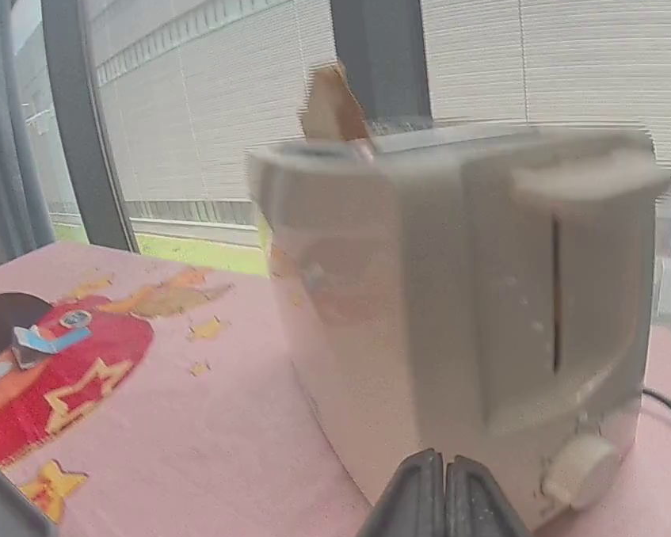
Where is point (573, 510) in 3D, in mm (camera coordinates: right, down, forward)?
(101, 114, 151)

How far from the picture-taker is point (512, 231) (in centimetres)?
9.5

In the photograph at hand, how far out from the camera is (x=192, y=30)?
0.975 m

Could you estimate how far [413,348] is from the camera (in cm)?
10.1

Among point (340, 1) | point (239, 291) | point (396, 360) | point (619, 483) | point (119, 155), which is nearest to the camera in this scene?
point (396, 360)

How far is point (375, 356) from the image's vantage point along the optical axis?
0.383ft

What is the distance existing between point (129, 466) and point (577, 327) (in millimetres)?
271

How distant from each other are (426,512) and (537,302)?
6.5 cm

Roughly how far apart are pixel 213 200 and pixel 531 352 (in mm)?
1165

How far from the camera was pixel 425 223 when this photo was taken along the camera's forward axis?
0.091m

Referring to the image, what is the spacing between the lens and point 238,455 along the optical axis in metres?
0.241

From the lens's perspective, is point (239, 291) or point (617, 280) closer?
point (617, 280)

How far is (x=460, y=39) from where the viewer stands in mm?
556

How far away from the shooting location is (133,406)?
30.7cm

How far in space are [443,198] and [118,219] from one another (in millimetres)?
1882

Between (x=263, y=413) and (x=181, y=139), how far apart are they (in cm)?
109.8

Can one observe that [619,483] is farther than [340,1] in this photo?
No

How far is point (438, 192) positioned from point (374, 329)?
1.68 inches

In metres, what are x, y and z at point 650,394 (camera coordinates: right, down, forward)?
(0.175, 0.077, 0.185)

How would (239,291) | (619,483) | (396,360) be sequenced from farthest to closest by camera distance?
(239,291) → (619,483) → (396,360)

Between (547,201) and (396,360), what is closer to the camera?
(547,201)

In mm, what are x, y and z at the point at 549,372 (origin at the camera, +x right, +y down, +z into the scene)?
(68, 35, 120)

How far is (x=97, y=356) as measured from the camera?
394mm
